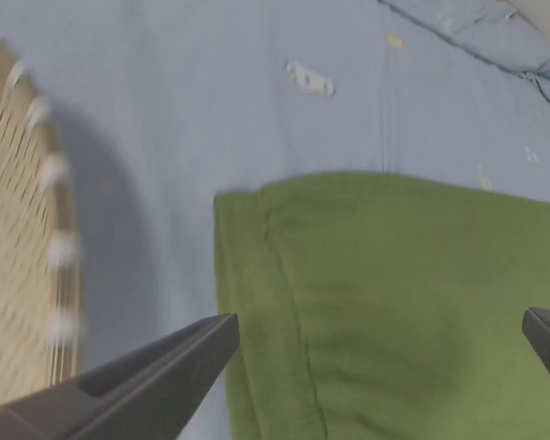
Pixel (x=363, y=353) sits 16.7 centimeters from the camera.
For pixel (x=127, y=28) versus pixel (x=462, y=112), the deeper object is pixel (x=462, y=112).
Weighing pixel (x=363, y=428) against pixel (x=387, y=159) for camera distance, the nearer is pixel (x=363, y=428).
Of pixel (x=141, y=12) and pixel (x=217, y=303), nearest the camera position is pixel (x=217, y=303).
